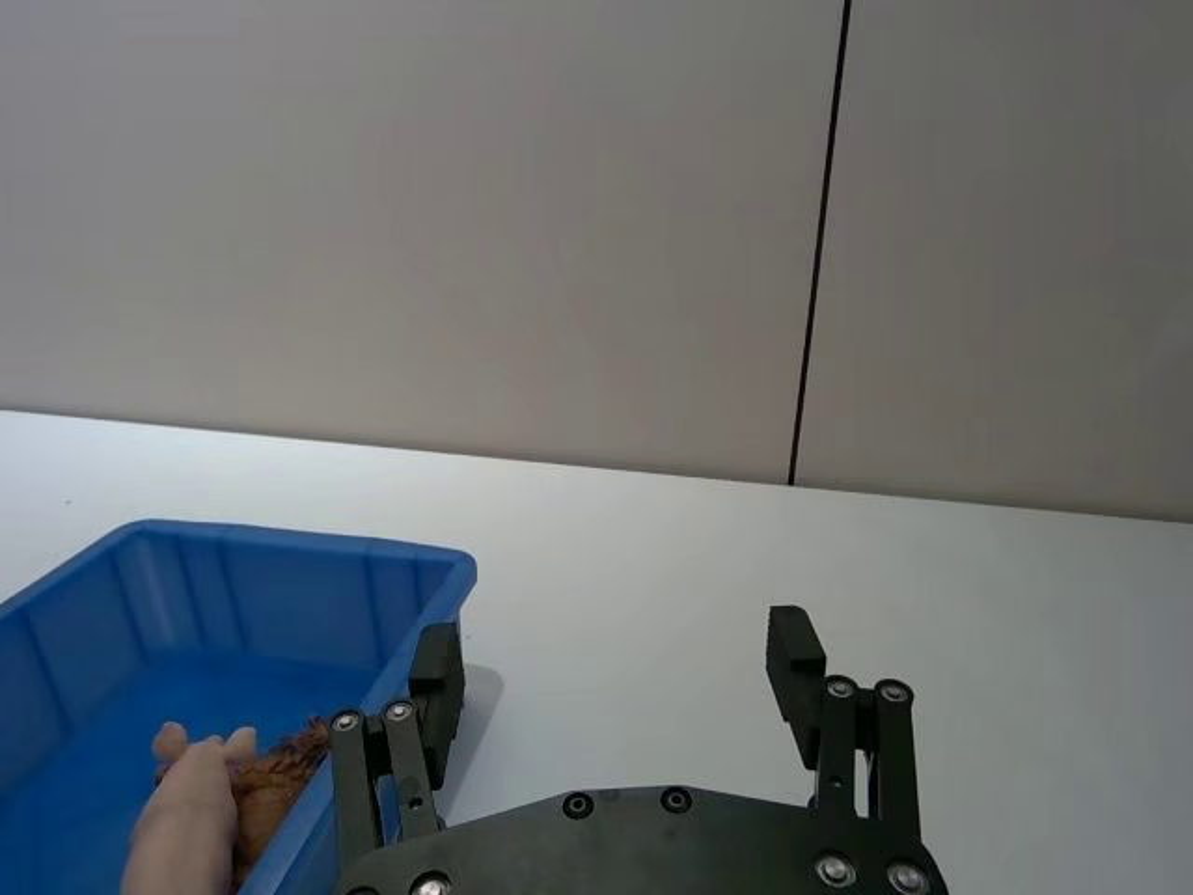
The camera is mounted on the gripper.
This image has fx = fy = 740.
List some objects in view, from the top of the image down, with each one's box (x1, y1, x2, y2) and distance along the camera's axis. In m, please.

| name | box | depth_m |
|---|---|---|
| blue plastic bin | [0, 520, 475, 895] | 0.362 |
| brown furry toy | [155, 718, 328, 893] | 0.257 |

